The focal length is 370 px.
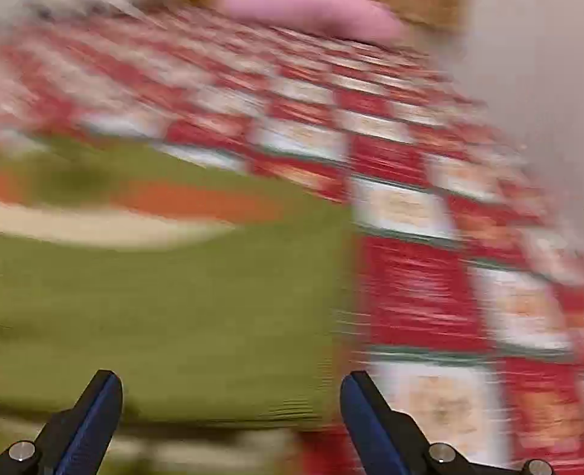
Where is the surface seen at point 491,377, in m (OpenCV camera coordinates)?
(0.125, 0.079, 0.192)

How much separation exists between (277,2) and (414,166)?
0.861 m

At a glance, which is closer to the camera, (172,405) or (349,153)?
(172,405)

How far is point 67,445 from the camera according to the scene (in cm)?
6.3

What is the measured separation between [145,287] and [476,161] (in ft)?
1.386

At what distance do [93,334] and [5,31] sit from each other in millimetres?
2216

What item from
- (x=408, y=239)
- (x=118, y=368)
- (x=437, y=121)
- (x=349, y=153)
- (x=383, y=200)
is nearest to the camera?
(x=118, y=368)

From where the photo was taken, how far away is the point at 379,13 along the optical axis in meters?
0.968

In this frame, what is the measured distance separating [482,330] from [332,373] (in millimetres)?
122

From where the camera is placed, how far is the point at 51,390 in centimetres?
12.9

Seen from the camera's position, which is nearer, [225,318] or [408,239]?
[225,318]

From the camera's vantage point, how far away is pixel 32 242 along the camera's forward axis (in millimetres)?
208

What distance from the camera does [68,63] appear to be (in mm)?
603

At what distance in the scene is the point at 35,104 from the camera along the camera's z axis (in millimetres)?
420

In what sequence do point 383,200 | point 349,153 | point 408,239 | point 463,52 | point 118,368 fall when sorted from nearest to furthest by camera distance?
point 118,368 < point 408,239 < point 383,200 < point 349,153 < point 463,52

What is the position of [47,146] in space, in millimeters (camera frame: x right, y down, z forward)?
(-229, -95, 294)

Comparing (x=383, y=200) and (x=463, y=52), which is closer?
(x=383, y=200)

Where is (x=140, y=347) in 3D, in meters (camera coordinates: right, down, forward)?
(-0.071, 0.052, 0.161)

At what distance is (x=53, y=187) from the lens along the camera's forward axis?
10.06 inches

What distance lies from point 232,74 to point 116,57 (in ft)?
0.916

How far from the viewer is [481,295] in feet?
0.806

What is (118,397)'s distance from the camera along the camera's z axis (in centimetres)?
9.8

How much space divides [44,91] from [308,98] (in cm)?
41.5
